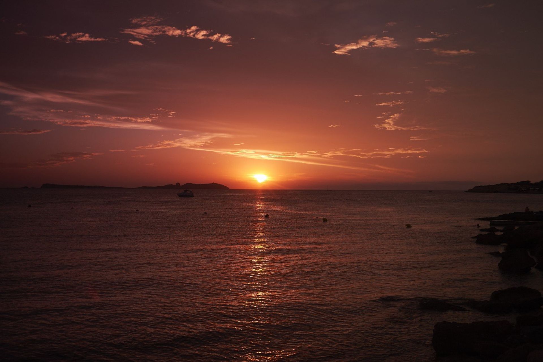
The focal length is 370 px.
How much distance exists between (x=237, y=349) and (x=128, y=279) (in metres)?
12.8

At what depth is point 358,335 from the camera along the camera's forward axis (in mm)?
15484

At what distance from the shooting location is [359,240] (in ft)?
148

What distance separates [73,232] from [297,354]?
1802 inches

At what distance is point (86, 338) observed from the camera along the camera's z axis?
14.9 metres

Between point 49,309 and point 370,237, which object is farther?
point 370,237

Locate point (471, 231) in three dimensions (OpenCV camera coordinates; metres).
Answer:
(29.75, 7.59, 55.16)

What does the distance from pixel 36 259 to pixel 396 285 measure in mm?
27870

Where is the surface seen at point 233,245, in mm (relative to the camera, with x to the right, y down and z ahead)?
(-4192, 7144, 41188)

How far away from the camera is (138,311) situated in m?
18.0

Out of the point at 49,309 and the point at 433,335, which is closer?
the point at 433,335

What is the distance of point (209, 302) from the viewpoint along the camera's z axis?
19422mm

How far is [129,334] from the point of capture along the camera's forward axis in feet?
50.4

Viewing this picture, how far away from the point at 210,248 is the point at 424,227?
40.4 meters

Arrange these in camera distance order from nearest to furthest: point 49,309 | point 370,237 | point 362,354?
1. point 362,354
2. point 49,309
3. point 370,237

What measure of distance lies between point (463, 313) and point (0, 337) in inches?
797

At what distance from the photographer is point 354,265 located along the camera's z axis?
29.5 m

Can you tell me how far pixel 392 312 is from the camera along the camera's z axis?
1819 centimetres

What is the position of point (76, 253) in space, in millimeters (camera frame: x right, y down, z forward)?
(-17801, 6587, 33812)

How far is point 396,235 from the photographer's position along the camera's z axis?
50719mm

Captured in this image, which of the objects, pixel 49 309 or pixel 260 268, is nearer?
pixel 49 309

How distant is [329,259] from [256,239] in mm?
16248

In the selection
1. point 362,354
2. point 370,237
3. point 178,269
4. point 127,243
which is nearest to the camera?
point 362,354
